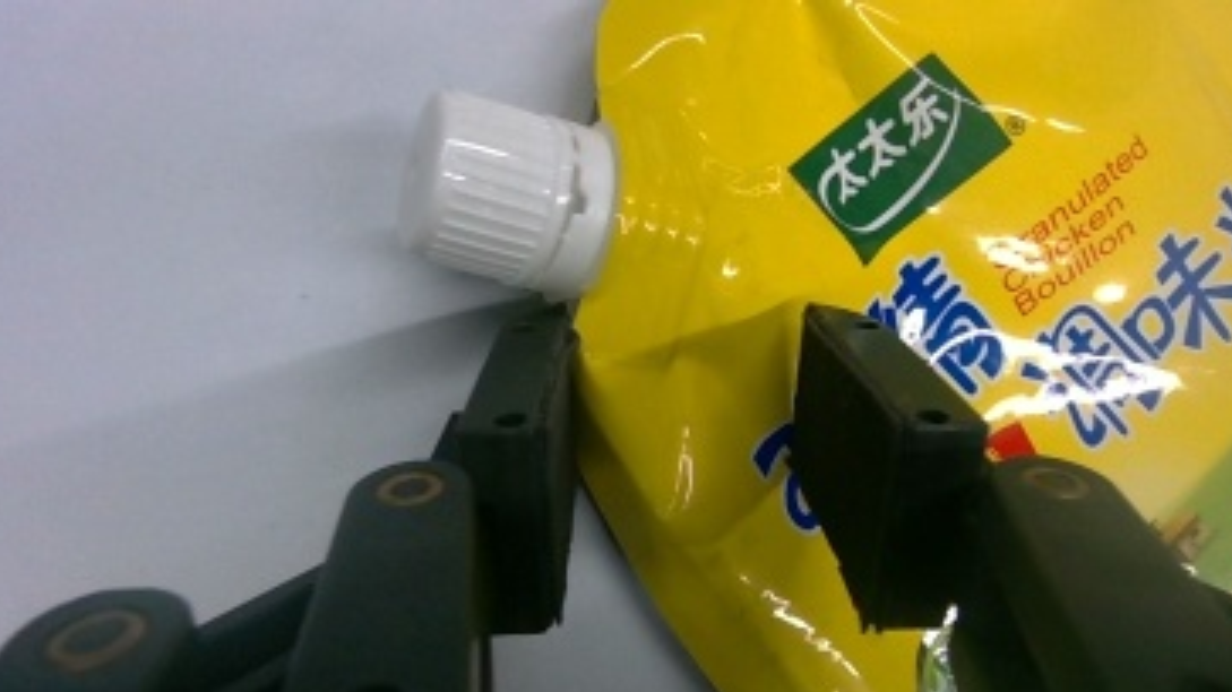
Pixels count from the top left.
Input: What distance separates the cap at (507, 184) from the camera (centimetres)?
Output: Roughly 8.3 cm.
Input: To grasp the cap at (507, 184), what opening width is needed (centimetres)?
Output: About 2.4 cm.
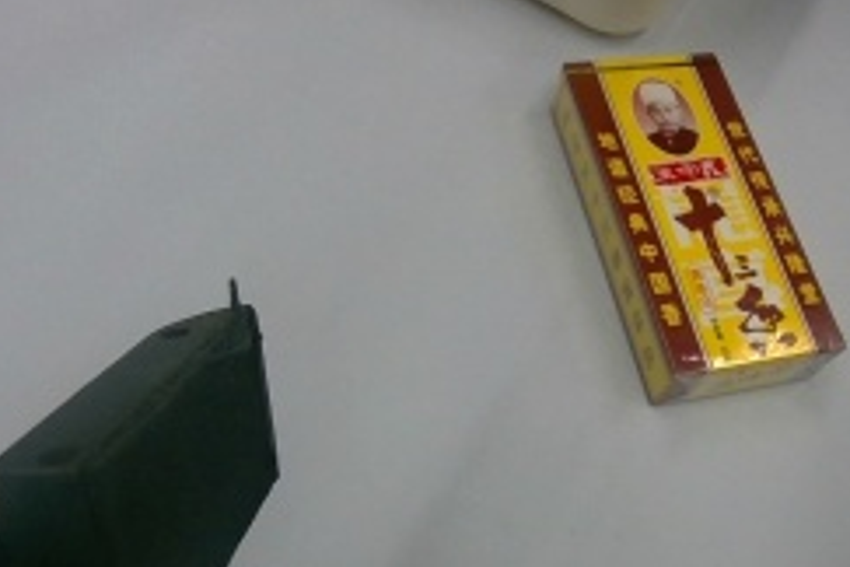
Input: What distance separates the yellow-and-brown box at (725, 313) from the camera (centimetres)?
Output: Roughly 22.6 cm.
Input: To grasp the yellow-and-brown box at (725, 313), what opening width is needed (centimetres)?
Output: About 6.1 cm.
